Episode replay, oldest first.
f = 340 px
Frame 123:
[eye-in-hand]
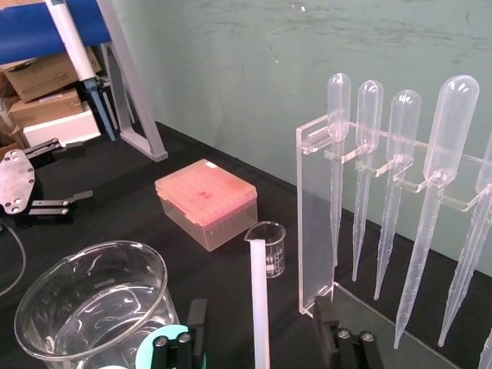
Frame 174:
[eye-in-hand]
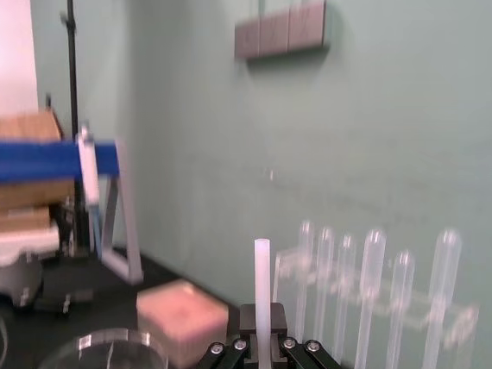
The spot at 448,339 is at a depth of 8.6 inches.
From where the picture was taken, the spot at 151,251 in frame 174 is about 53.3 inches away.
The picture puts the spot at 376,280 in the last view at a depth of 10.1 inches.
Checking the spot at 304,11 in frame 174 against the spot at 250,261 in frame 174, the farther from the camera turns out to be the spot at 250,261 in frame 174.
